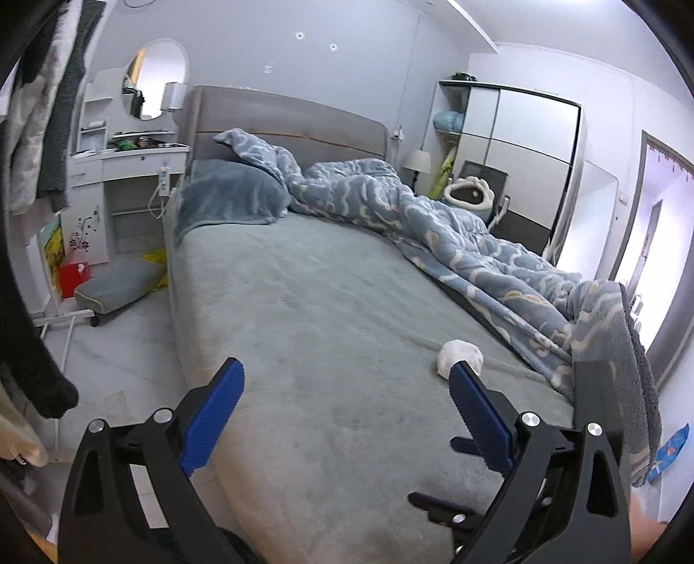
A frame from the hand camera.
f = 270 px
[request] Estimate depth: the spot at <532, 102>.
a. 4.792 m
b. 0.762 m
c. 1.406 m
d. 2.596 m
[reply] c
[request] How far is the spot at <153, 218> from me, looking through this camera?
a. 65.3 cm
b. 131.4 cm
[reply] b
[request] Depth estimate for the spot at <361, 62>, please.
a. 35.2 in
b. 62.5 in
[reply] b
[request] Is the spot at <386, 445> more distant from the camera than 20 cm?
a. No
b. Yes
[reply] b
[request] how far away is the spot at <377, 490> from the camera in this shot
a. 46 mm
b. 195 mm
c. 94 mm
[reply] b
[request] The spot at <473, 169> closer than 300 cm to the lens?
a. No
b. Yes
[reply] b
